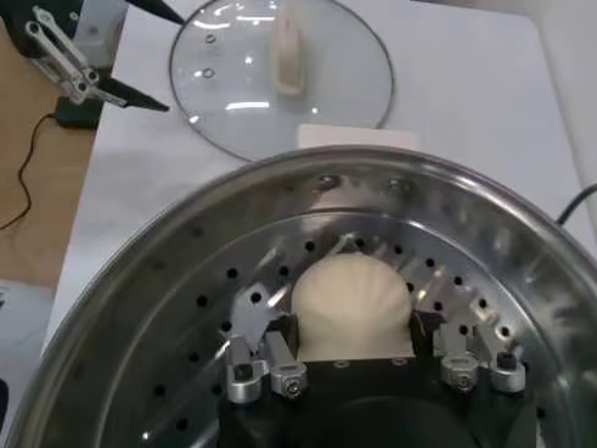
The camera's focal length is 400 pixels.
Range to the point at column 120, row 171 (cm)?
I'd say 46.0 cm.
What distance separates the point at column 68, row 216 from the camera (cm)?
124.7 cm, roughly.
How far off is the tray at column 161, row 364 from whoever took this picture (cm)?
22.7 cm or so.
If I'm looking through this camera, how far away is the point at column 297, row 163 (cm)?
It's roughly 24.9 cm from the lens.
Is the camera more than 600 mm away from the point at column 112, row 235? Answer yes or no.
no
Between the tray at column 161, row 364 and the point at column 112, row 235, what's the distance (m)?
I'd say 0.242 m.
